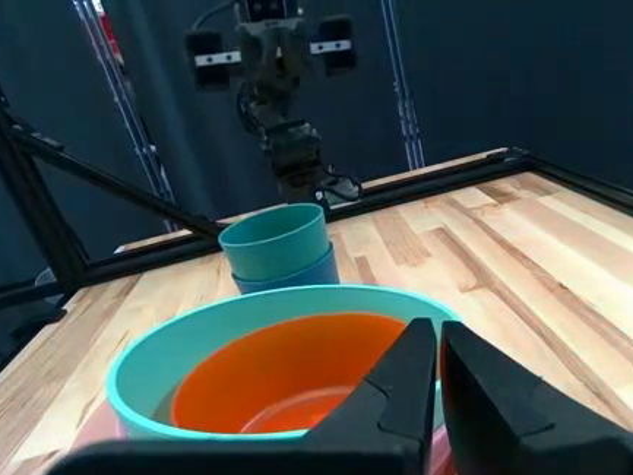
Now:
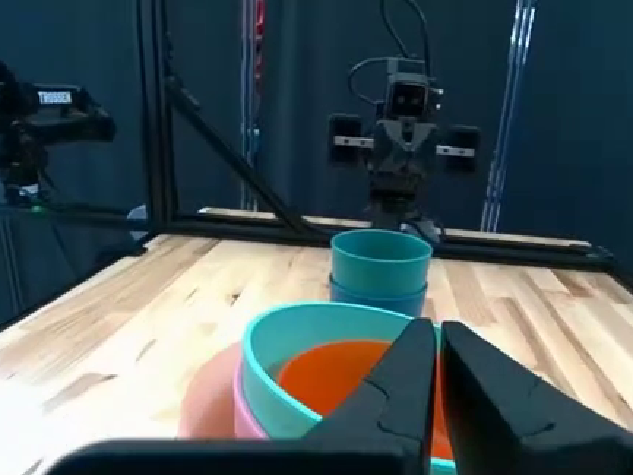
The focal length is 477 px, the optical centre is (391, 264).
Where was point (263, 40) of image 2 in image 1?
[123, 54]
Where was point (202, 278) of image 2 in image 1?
[131, 318]
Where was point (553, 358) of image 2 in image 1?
[491, 271]
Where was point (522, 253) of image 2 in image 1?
[443, 180]
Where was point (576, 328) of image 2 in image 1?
[509, 234]
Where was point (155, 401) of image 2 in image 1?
hidden
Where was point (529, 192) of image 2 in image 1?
[443, 118]
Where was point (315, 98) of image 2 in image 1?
[198, 97]
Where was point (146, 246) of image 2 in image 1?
[65, 307]
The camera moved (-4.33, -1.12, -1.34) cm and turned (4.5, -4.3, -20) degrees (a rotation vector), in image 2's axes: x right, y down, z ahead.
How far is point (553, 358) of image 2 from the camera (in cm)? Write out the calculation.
In image 1: (491, 271)
Lens distortion: small
Without the rotation = (491, 271) rotated by (-4.5, 4.3, 20) degrees = (514, 349)
Disparity in x = 514 - 553 = -39 px
Pixels from centre = 514 - 391 = 123 px
Depth = (focal length * move right - pixels from centre * move ahead) / disparity = (477 * (-4.33) - 123 * (-1.34)) / (-39) = (-2065.41 - (-164.82)) / (-39) = -1900.59 / (-39) = 48.7 cm
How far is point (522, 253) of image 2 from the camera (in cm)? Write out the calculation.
In image 1: (443, 180)
Lens distortion: small
Without the rotation = (443, 180) rotated by (-4.5, 4.3, 20) degrees = (498, 246)
Disparity in x = 498 - 522 = -24 px
Pixels from centre = 498 - 391 = 107 px
Depth = (focal length * move right - pixels from centre * move ahead) / disparity = (477 * (-4.33) - 107 * (-1.34)) / (-24) = (-2065.41 - (-143.38)) / (-24) = -1922.03 / (-24) = 80.1 cm
